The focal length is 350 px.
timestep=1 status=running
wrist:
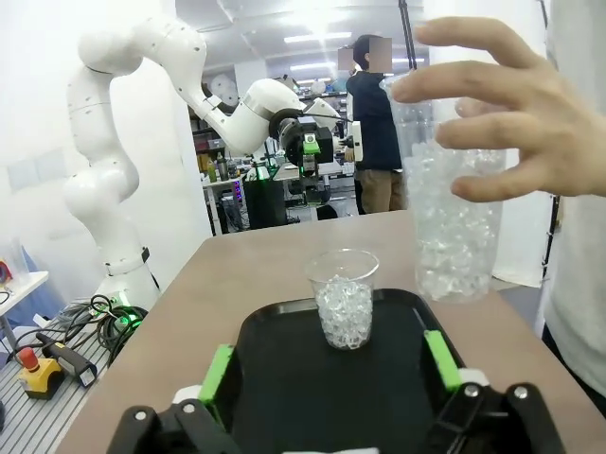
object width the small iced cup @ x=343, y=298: 6.7 cm.
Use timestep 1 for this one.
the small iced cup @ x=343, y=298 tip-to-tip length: 12.2 cm.
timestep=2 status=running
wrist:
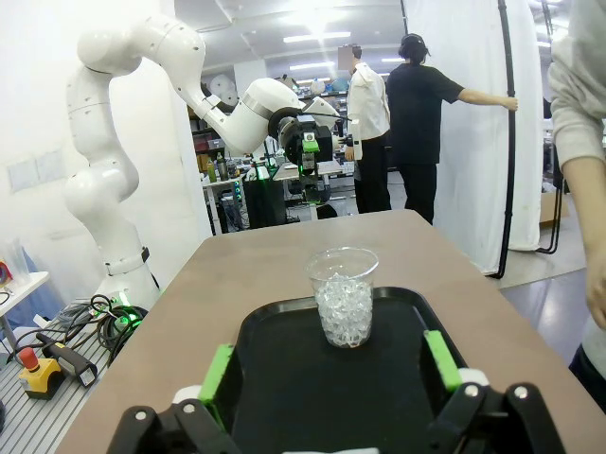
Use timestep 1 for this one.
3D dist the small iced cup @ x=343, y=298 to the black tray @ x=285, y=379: 11.2 cm.
